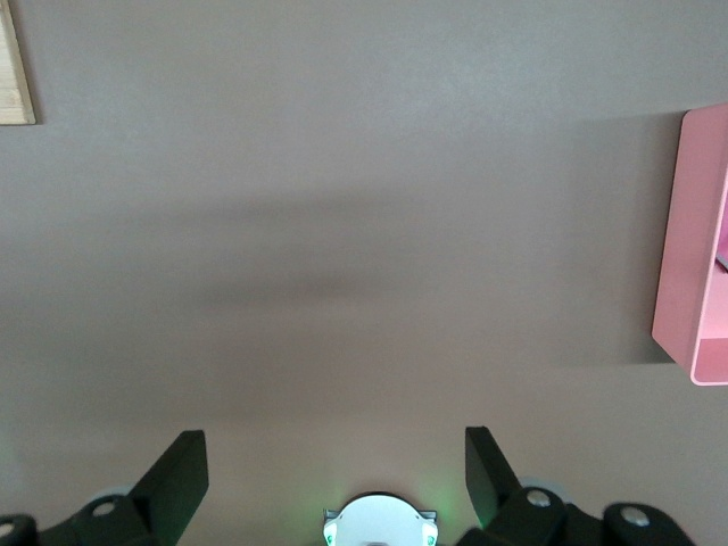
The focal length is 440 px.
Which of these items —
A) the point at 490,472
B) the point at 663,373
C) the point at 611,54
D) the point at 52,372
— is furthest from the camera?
the point at 52,372

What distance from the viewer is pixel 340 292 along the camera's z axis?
61.1cm

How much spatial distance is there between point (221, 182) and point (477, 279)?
36.3 cm

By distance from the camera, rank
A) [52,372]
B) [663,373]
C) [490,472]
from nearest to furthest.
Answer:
[490,472] < [663,373] < [52,372]

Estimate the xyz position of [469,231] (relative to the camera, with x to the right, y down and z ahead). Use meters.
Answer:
(0.134, -0.057, 0.575)

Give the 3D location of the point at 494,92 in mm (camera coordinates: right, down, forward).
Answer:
(152, -217, 523)

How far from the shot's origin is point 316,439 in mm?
688

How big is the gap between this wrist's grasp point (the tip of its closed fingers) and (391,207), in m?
0.44

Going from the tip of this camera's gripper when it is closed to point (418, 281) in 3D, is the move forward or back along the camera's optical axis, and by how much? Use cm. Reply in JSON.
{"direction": "forward", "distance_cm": 43.6}

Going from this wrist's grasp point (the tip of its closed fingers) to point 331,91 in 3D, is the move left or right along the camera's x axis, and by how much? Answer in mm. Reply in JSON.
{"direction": "left", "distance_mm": 32}

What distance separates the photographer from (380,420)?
0.67m

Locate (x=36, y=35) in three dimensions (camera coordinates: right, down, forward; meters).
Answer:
(-0.404, -0.293, 0.536)

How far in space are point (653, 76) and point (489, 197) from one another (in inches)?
8.93

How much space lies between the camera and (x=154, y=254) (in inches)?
24.09

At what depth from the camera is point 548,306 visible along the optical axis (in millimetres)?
599

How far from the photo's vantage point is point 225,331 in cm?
64.1

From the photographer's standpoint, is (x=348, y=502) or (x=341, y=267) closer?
(x=341, y=267)

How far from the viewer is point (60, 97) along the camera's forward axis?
55.6 cm

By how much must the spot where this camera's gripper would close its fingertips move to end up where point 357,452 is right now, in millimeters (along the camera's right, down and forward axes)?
(-3, 219, 526)

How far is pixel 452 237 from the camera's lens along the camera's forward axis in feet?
1.90

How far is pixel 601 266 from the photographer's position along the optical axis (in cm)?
57.7

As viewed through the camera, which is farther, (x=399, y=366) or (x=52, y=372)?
(x=52, y=372)

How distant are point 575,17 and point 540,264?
291 mm

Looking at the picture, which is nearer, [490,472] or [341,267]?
[490,472]

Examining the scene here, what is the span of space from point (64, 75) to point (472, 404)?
0.70 metres

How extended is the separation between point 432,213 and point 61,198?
0.50 m

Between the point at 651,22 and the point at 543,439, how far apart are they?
22.15 inches
